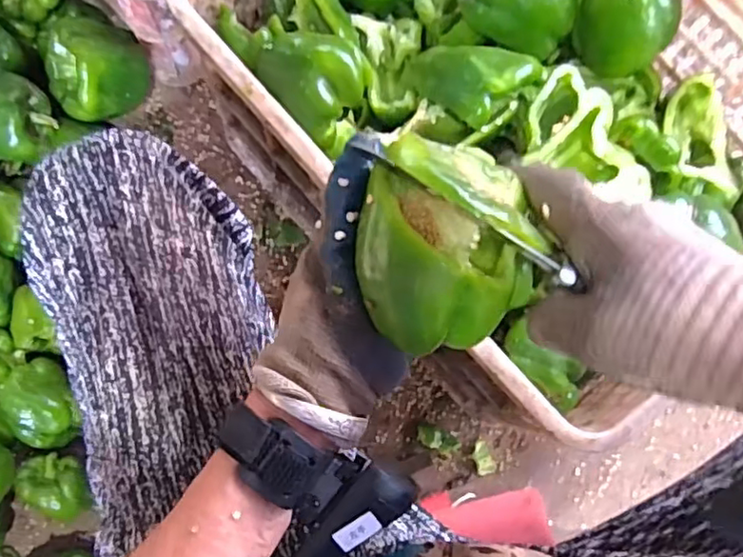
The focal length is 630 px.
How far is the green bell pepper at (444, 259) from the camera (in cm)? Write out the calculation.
Edges: (413, 133), (413, 358)
Physical span ≈ 10.2 cm
Span in the image = 358 − 133 = 225 px
Depth = focal length × physical span ÷ span in the image = 630 × 10.2 ÷ 225 = 28.6 cm
